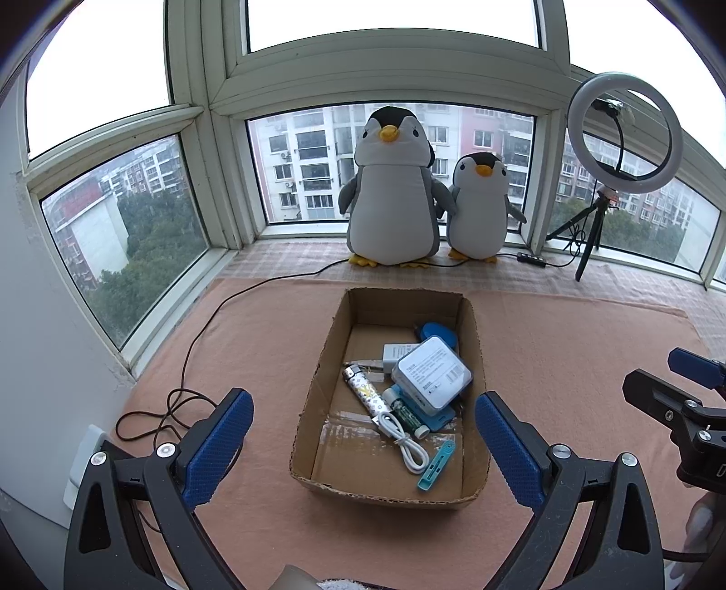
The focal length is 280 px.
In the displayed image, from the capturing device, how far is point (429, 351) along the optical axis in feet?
0.979

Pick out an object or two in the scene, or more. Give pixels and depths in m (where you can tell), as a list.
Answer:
- green tube [406,415]: 0.281 m
- small plush penguin [479,209]: 0.459 m
- printed label [431,375]: 0.280 m
- blue round case [436,331]
- black cord [182,386]
- coiled white cable [406,443]

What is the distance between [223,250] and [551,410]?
72.8 centimetres

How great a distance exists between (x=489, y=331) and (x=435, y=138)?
39.7 cm

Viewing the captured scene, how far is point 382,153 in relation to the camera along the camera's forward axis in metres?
0.407

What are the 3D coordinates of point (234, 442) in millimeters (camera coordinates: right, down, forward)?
(-49, 50, 88)

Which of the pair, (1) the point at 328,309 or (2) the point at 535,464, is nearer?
(2) the point at 535,464

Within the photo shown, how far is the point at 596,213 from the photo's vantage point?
1.348ft

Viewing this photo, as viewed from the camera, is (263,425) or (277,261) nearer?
(263,425)

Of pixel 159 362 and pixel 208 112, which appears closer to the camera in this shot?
pixel 159 362

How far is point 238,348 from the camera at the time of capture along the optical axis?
396 mm

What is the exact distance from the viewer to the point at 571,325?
1.254 ft

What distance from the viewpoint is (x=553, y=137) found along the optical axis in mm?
379

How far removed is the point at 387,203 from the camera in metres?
0.460

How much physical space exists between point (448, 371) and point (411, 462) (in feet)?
0.339

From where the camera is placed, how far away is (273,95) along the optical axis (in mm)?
409

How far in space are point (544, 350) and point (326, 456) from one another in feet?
1.094

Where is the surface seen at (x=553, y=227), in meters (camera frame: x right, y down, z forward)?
(0.452, -0.196, 0.537)
